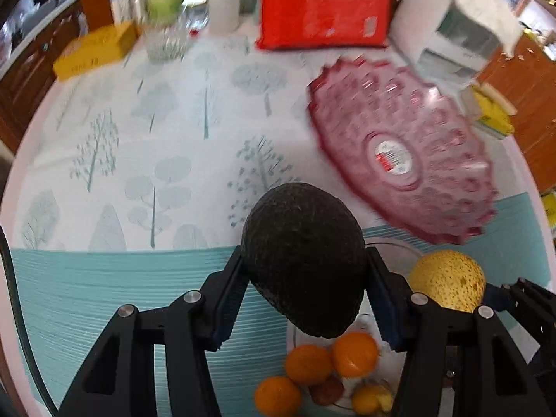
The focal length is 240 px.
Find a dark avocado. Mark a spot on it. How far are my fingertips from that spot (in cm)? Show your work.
Where the fingertips would meet: pixel (302, 253), depth ≈ 13.1 cm
Dark avocado: pixel (303, 242), depth ≈ 8.6 cm
Forward = object depth - fingertip depth = 8.6 - 13.1 = -4.5 cm
Right of the fingertips ≈ 0.0 cm
Down from the fingertips ≈ -1.6 cm
Straight-line distance = √(forward² + right² + down²) = √((-4.5)² + 0.0² + (-1.6)²) = 4.8 cm
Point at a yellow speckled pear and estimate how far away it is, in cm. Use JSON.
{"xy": [449, 277], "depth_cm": 11.4}
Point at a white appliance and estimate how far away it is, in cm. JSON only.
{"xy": [451, 20], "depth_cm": 31.8}
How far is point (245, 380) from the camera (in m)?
0.163
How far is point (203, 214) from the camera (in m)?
0.225
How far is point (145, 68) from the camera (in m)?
0.302
